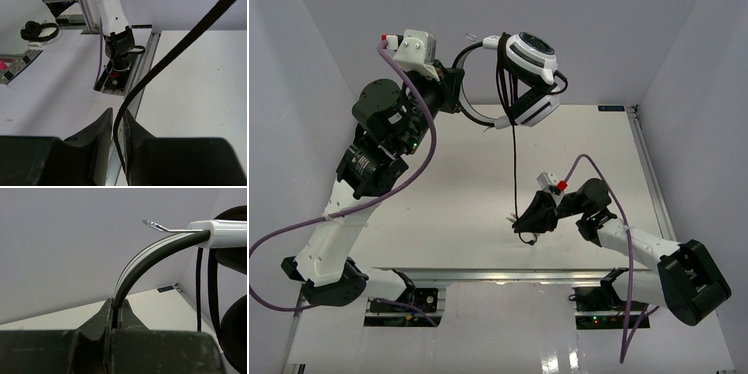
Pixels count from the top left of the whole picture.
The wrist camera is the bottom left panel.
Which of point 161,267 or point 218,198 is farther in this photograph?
point 161,267

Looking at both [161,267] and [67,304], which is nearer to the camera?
[67,304]

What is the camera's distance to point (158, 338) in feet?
0.108

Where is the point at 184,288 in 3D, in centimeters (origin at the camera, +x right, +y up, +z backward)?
(38.0, -4.9, -103.3)

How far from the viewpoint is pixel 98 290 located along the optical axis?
0.825 meters

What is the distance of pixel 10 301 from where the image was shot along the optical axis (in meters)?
0.666

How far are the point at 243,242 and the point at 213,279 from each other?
6.0 cm

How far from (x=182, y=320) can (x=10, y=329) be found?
0.788 meters

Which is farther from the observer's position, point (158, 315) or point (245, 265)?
point (158, 315)

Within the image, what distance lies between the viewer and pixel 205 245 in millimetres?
111

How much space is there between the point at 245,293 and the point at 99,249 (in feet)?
2.107

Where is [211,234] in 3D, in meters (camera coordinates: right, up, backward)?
(0.056, 0.030, -0.106)

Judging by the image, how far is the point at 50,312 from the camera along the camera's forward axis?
78.9 centimetres

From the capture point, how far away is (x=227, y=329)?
0.173 meters

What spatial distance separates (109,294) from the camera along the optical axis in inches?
34.47

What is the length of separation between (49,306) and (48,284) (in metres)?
0.137

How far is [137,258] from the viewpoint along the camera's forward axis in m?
0.120
